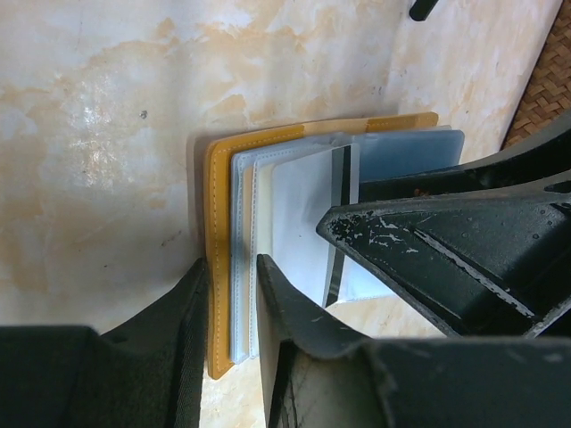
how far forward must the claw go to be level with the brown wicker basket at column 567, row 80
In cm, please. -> 26cm ahead.
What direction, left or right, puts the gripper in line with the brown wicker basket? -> Going by the photo, right.
